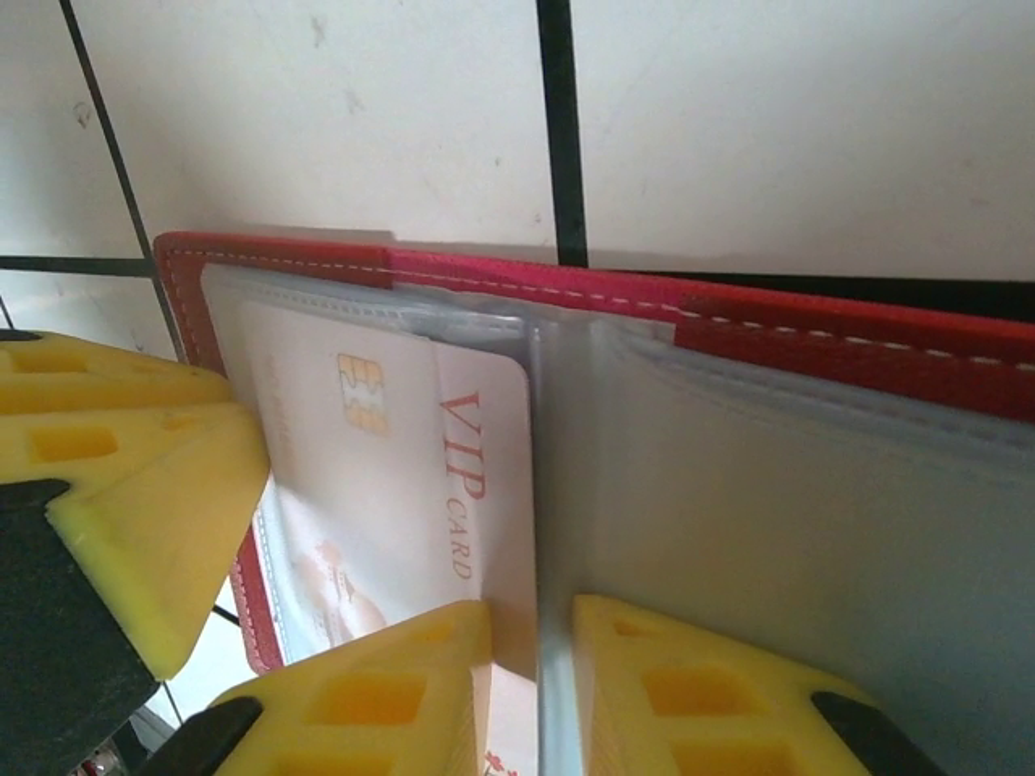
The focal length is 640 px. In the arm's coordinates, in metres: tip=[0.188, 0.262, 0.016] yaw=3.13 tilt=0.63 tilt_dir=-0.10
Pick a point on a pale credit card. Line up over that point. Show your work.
Pale credit card: pixel (397, 508)
Going straight down, the gripper lands at: (531, 630)
Gap right in the image ~ -0.022 m
Gap up in the image ~ 0.015 m
Image right, in the arm's axes = (cos(yaw), sin(yaw)) = (cos(3.13), sin(3.13)) = (-1.000, 0.012)
Image up, in the arm's axes = (-sin(yaw), cos(yaw)) = (-0.012, -1.000)
Move = gap right * image right + gap up * image up = -0.022 * (-1.000, 0.012) + 0.015 * (-0.012, -1.000) = (0.022, -0.015) m
Target = tip + move = (0.188, 0.262) + (0.022, -0.015) = (0.210, 0.247) m
Length of the move = sqrt(0.022**2 + (-0.015)**2) = 0.027 m
Lined up already (within 0.02 m)? 0.027 >= 0.02, so no
